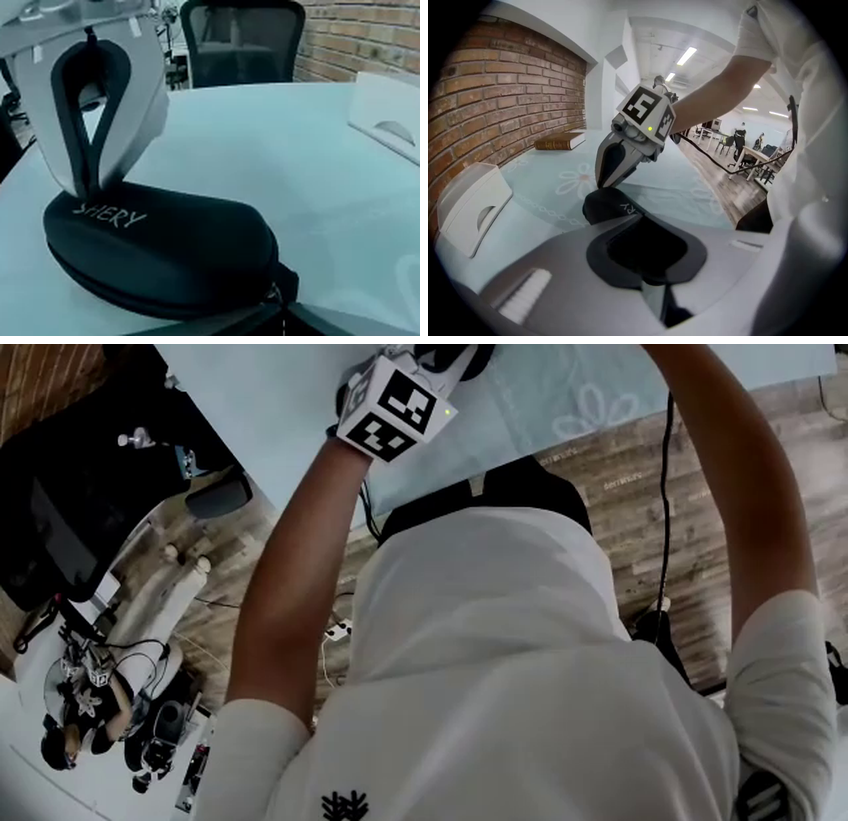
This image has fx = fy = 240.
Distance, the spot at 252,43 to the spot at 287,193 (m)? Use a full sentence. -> Measured point to point, the spot at 252,43 and the spot at 287,193 are 0.960 metres apart.
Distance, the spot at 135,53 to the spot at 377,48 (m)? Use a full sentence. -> Measured point to point, the spot at 135,53 and the spot at 377,48 are 0.788 metres apart.
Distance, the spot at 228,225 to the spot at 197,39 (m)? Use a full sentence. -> Measured point to point, the spot at 228,225 and the spot at 197,39 are 1.036 metres apart.
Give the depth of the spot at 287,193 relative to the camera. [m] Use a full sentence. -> Measured from the camera, the spot at 287,193 is 0.221 metres away.
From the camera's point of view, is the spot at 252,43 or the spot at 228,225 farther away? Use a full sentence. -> Between the spot at 228,225 and the spot at 252,43, the greater distance from the camera belongs to the spot at 252,43.
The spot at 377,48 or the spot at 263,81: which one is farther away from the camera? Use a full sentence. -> Of the spot at 377,48 and the spot at 263,81, the camera is farther from the spot at 263,81.
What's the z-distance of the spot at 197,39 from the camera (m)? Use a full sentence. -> From the lens, the spot at 197,39 is about 0.986 metres away.
